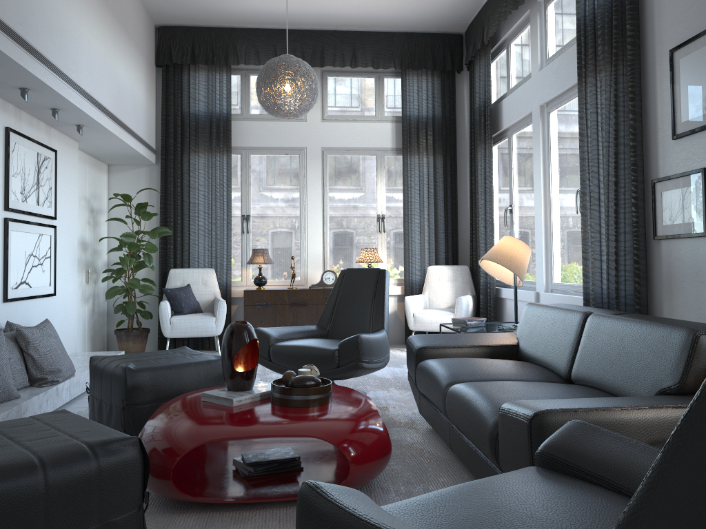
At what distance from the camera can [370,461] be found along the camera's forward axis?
212 centimetres

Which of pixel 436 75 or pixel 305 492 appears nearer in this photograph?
pixel 305 492

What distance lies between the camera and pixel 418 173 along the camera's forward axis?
644 centimetres

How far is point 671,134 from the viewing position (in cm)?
313

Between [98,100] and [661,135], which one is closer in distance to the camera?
[661,135]

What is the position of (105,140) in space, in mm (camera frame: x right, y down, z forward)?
(-2041, -820, 5045)

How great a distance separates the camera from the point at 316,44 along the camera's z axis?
249 inches

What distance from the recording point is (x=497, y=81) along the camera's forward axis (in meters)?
6.00

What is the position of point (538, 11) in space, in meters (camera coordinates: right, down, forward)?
(1.48, -1.82, 4.87)

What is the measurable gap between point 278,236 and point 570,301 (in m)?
3.18

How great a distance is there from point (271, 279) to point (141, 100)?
216cm

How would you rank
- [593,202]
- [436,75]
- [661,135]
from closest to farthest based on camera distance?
[661,135] → [593,202] → [436,75]

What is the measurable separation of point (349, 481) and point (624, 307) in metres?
2.09

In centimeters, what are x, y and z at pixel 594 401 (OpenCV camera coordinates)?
(74, 49, 186)

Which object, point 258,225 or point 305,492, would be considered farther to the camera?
point 258,225

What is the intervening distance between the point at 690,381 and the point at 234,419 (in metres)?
1.53

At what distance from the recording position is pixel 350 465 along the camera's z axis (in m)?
2.07

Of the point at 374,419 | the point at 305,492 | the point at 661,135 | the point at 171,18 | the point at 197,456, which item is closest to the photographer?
the point at 305,492

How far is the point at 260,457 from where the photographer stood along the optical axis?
248 centimetres

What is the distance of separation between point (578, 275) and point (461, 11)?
303 cm

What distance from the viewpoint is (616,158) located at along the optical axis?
3.48 m

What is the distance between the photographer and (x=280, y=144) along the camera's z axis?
6417mm

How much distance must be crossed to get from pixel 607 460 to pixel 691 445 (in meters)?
0.73
